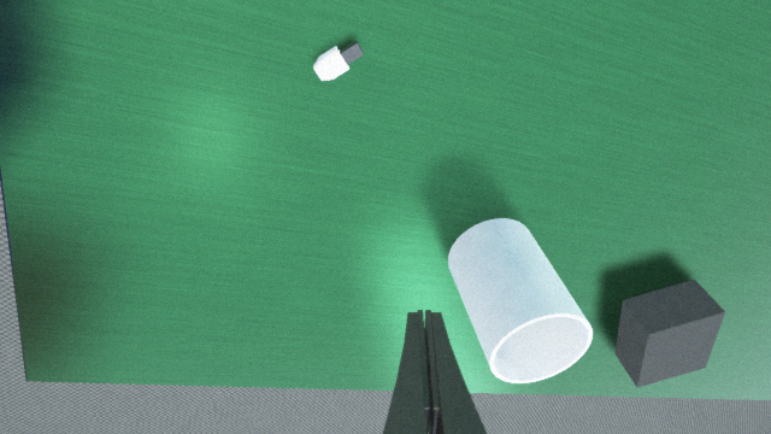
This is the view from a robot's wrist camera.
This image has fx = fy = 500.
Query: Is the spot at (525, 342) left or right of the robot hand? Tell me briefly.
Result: Confirmed: right.
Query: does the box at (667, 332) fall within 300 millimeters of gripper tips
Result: no
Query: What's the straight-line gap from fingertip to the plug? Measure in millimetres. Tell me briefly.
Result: roughly 208 millimeters
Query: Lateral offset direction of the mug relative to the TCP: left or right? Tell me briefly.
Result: Hmm, right.
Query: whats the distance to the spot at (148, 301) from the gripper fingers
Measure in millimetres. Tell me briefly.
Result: It measures 331 millimeters.
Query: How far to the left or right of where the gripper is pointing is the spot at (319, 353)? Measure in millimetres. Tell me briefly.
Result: Probably 74 millimeters left.
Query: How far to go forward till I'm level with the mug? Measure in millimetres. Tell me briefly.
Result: Close to 156 millimeters.
